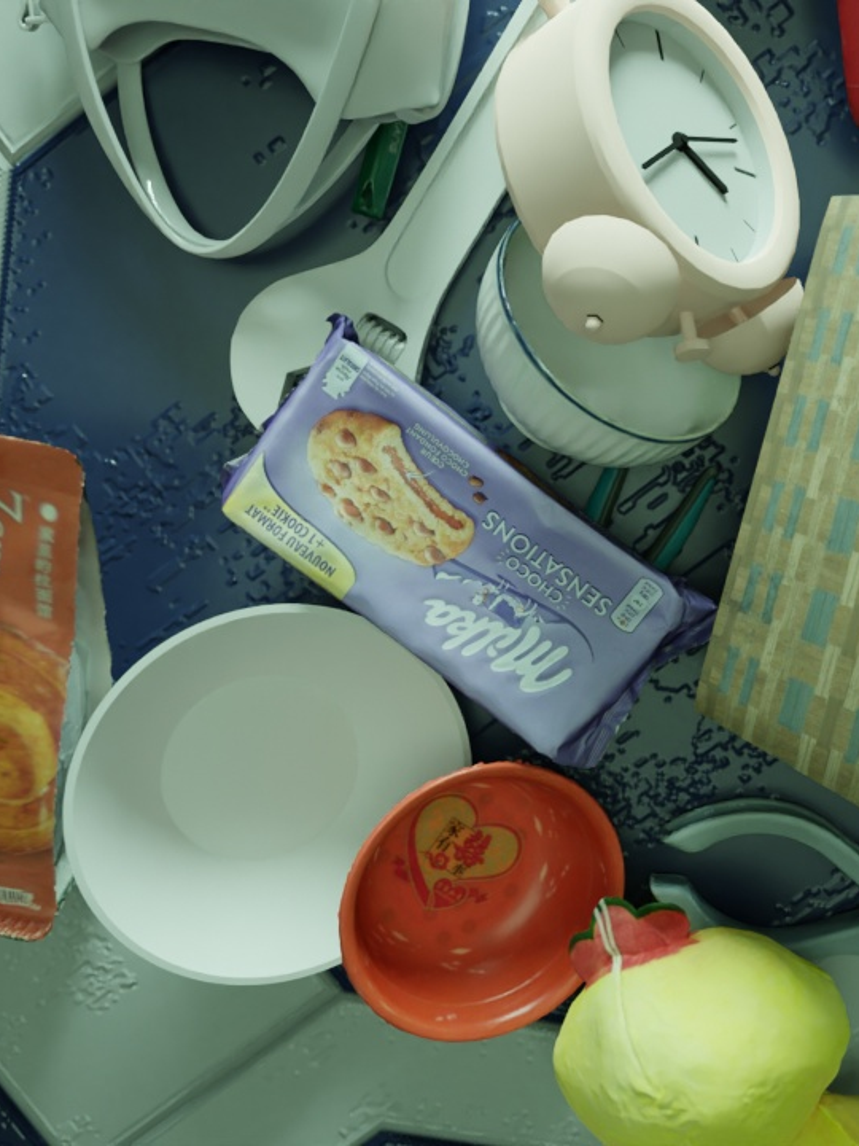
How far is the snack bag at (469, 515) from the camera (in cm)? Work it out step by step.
Edges: (275, 411), (638, 696)
Real size ~ 19.7 cm
Apparent size = sqrt((638 - 275)**2 + (696 - 411)**2) = 462 px
Focal length ~ 1460 px
Distance = focal length * real size / apparent size = 1460 * 19.7 / 462 = 62.3 cm
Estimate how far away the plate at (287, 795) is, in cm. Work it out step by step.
Edges: (357, 615), (136, 955)
Real size ~ 17.8 cm
Apparent size = sqrt((357 - 136)**2 + (955 - 615)**2) = 406 px
Distance = focal length * real size / apparent size = 1460 * 17.8 / 406 = 64.0 cm
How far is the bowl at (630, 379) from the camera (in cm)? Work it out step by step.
Edges: (490, 258), (725, 421)
Real size ~ 12.1 cm
Apparent size = sqrt((725 - 490)**2 + (421 - 258)**2) = 286 px
Distance = focal length * real size / apparent size = 1460 * 12.1 / 286 = 61.8 cm
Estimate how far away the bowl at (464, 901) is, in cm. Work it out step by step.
Edges: (342, 894), (623, 894)
Real size ~ 12.4 cm
Apparent size = 623 - 342 = 281 px
Distance = focal length * real size / apparent size = 1460 * 12.4 / 281 = 64.4 cm
